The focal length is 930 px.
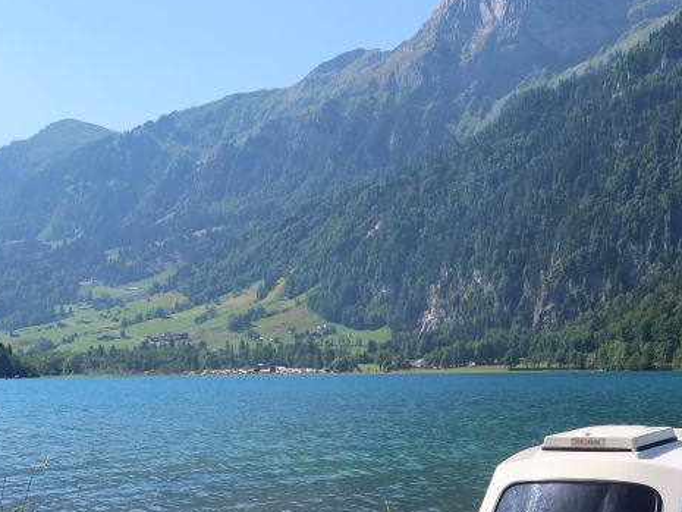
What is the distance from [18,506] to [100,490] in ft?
18.4

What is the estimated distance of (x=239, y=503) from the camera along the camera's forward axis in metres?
33.8

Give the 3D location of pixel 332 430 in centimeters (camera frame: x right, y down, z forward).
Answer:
(-61, 1357, 7137)

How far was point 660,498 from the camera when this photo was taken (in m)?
11.8

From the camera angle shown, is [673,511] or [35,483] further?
[35,483]

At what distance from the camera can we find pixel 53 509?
1325 inches

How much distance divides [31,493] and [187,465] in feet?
36.9

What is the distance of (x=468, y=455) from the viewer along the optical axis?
48594 mm

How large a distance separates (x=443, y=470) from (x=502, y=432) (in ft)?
76.9

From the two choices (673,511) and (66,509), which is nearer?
(673,511)

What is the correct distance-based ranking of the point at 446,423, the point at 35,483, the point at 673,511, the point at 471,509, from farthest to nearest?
the point at 446,423 > the point at 35,483 > the point at 471,509 > the point at 673,511

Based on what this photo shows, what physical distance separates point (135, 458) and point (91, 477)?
8697 millimetres

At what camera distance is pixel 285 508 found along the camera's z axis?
32392 millimetres

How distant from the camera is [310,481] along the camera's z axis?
39665mm

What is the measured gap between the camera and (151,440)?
211 feet

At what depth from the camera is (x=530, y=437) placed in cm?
5817

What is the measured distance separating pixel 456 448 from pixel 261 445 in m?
13.3

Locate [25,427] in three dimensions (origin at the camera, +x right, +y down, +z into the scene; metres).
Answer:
(-25.75, 14.36, 78.83)

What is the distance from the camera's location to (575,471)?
1277 cm

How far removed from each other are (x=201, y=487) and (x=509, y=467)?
89.7 ft

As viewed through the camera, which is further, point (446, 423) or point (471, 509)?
point (446, 423)

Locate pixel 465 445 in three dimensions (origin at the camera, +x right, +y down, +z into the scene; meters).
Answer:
(7.51, 11.47, 54.98)

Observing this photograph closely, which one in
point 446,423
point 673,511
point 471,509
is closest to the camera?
point 673,511
